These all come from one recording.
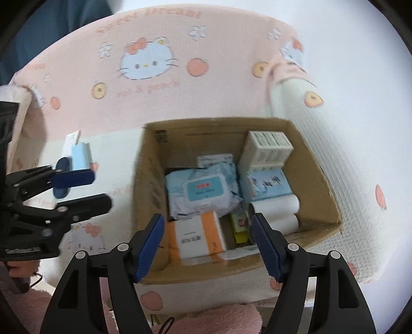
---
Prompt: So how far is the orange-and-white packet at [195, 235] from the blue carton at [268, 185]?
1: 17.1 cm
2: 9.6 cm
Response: 1

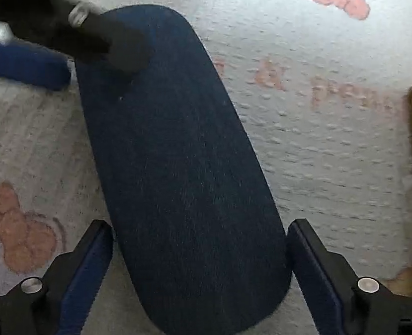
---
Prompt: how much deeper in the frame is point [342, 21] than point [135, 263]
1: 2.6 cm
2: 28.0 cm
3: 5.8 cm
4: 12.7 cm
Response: 3

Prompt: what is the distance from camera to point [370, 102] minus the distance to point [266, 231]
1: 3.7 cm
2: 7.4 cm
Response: 1

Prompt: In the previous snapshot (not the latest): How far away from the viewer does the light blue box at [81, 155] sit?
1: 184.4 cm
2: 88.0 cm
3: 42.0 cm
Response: 3

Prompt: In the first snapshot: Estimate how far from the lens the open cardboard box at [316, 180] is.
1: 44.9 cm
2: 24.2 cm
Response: 2

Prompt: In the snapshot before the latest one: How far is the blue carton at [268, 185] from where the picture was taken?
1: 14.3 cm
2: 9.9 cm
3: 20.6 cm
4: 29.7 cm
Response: 4

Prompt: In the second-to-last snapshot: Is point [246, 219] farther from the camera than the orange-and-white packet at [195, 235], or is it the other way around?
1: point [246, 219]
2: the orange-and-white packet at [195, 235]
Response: 1

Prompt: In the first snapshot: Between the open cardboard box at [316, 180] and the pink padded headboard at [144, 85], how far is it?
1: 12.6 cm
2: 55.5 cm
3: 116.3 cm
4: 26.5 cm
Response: 2

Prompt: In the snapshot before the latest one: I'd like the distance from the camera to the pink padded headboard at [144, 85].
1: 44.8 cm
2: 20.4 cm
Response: 1

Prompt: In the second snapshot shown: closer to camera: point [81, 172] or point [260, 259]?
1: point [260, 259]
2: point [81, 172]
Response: 1

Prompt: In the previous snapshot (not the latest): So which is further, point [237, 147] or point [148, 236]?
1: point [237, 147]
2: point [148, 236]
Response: 1

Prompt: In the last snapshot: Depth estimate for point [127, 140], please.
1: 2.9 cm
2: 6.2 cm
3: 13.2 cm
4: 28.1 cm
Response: 3

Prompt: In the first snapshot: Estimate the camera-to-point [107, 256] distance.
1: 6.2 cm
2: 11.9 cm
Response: 1

